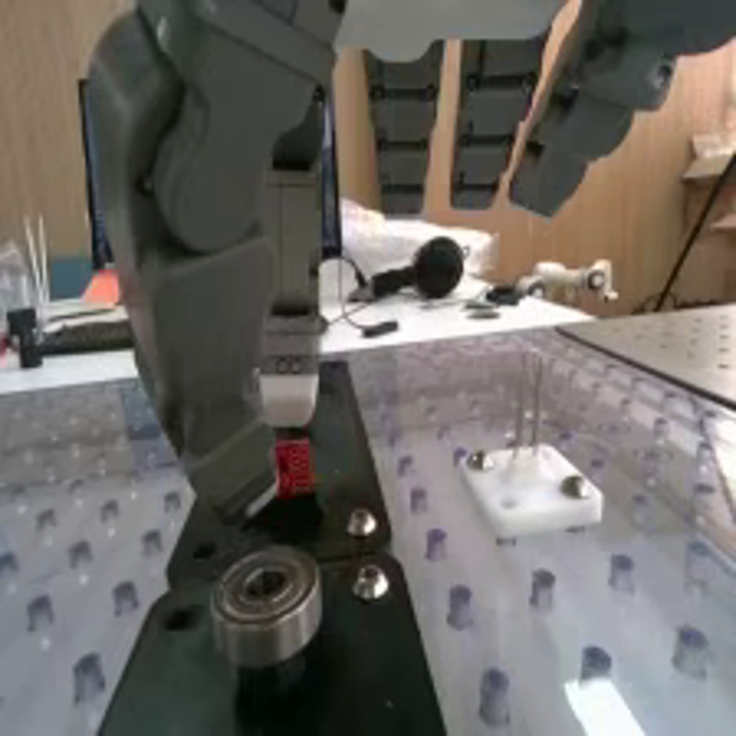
Q: From the camera's point of view, which is nearer: the white block located at (530, 491) or the black plate located at (369, 658)?
[A] the black plate
[B] the white block
A: A
Q: Tell me the distance between the white block located at (530, 491) and the black plate located at (369, 658).
[A] 80 mm
[B] 40 mm
[C] 56 mm
A: A
Q: Estimate how far from the lens the round metal bearing located at (267, 606) is.
[A] 91 mm
[B] 45 mm
A: A
Q: What's farther from the viewpoint: the spot at (182, 622) or the spot at (714, 402)?
[A] the spot at (182, 622)
[B] the spot at (714, 402)
A: B
Q: distance from camera to the spot at (24, 310)?
[A] 928 mm
[B] 490 mm
A: A
